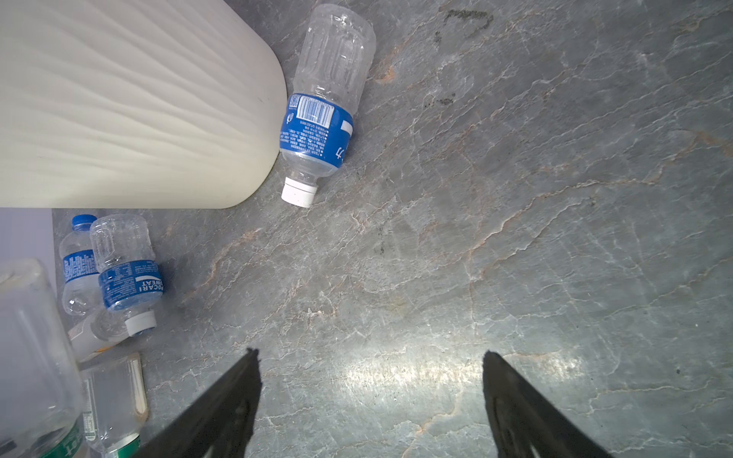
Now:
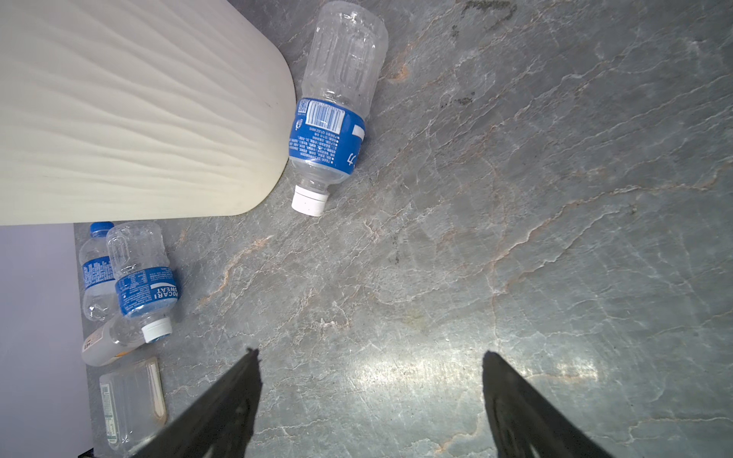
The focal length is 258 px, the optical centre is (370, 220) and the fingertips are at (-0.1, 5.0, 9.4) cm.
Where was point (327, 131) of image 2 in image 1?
[317, 125]
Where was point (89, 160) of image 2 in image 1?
[86, 144]
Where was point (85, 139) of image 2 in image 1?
[84, 123]
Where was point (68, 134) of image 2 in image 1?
[68, 118]
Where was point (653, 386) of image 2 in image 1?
[609, 360]
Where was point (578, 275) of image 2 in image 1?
[545, 261]
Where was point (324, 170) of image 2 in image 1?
[314, 162]
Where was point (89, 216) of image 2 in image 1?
[80, 201]
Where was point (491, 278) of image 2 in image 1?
[468, 266]
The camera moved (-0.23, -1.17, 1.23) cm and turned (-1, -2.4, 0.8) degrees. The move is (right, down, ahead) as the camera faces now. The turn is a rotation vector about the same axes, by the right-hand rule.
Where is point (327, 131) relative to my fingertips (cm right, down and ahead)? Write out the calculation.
In image 1: (317, 125)
Lens distortion: small, but non-square pixels can throw off triangulation
Depth by eye ~ 20.7 cm
Right of the camera ~ -3.5 cm
Down from the camera ~ -6.7 cm
From the fingertips = (right, down, depth) - fingertips = (-3.5, -6.7, 20.7) - (-0.1, 5.0, 9.4) = (-3.4, -11.7, 11.3) cm
Between the fingers? no
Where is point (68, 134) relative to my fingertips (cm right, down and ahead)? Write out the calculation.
In image 1: (68, 118)
Lens distortion: small
Corrected for the turn = (68, 118) rotated by (1, 2.4, -0.8) degrees = (89, 122)
Disparity in x = 89 - 68 = 21 px
Pixels from centre = 89 - 370 = -281 px
Depth = (focal length * move right - pixels from centre * move ahead) / disparity = (258 * (-0.23) - (-281) * 1.23) / 21 = (-59.34 - (-345.63)) / 21 = 286.29 / 21 = 13.6 cm
Right of the camera ~ -16.0 cm
Down from the camera ~ -4.3 cm
From the fingertips = (right, down, depth) - fingertips = (-16.0, -4.3, 13.6) - (-0.1, 5.0, 9.4) = (-15.9, -9.3, 4.2) cm
Between the fingers? no
